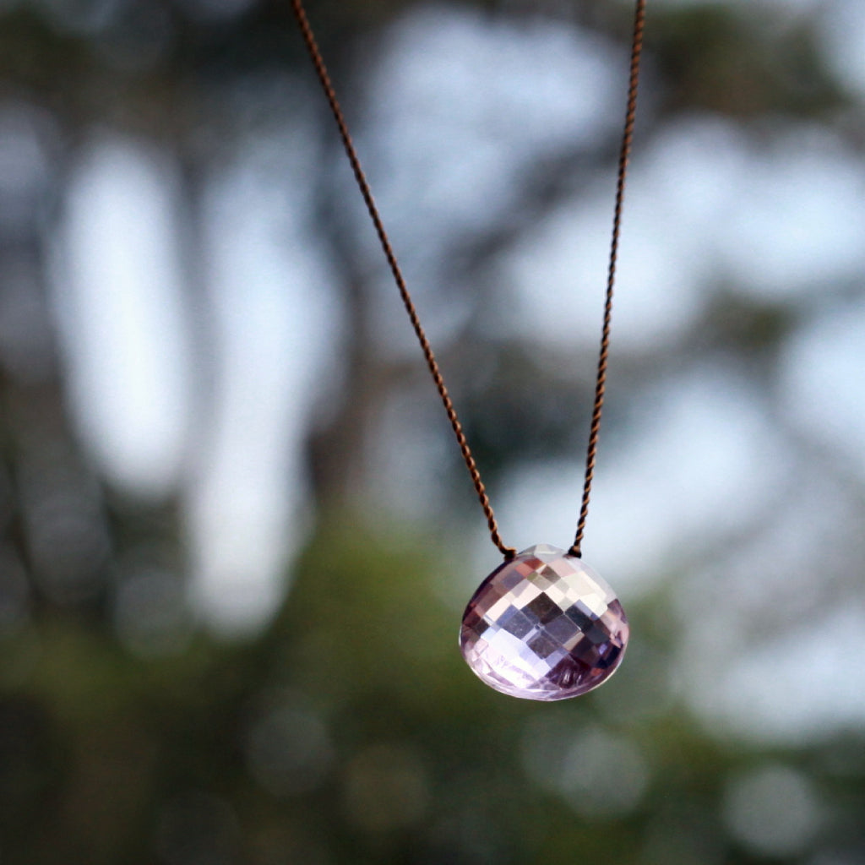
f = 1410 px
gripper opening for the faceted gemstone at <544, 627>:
1.3 cm
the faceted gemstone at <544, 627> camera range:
10.9 cm
